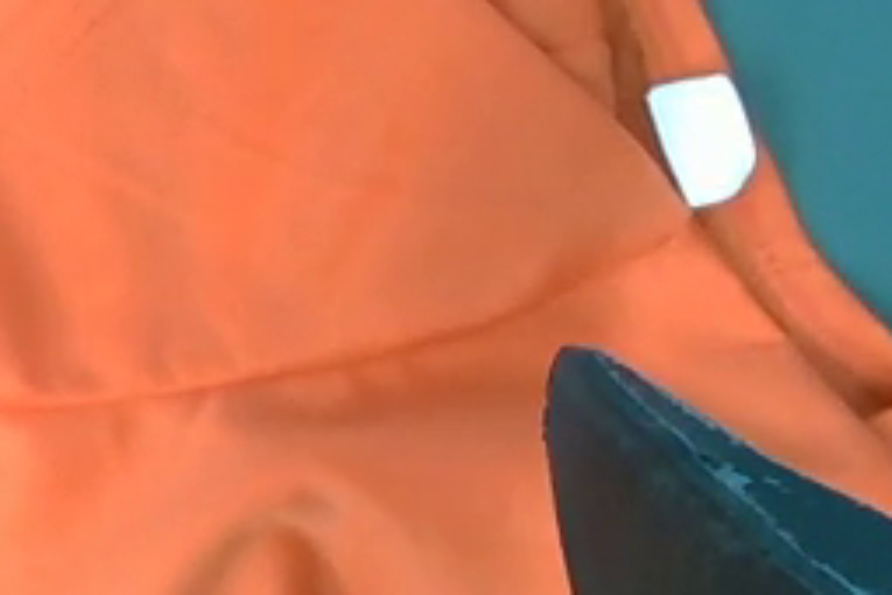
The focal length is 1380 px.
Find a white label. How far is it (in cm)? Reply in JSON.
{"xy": [697, 113], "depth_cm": 29.1}
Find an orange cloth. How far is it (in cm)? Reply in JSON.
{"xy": [225, 176], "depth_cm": 31.5}
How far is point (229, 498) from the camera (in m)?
0.303
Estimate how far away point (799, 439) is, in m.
0.278
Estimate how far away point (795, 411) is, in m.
0.279
